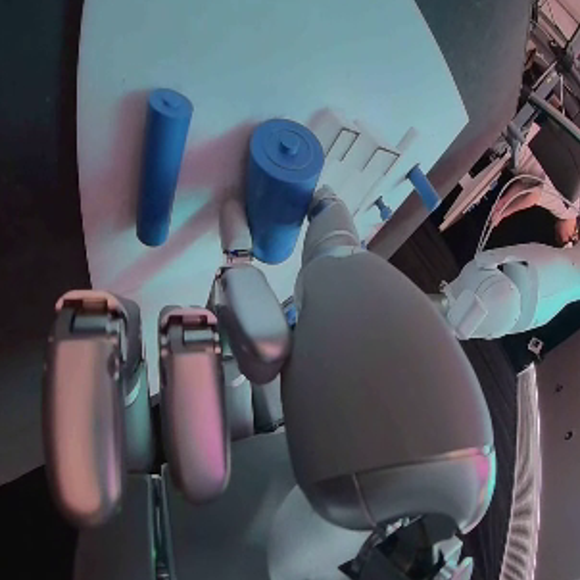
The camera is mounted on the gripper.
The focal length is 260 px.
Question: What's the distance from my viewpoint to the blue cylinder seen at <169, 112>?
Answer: about 6.5 cm

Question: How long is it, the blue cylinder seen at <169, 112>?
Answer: about 4.9 cm

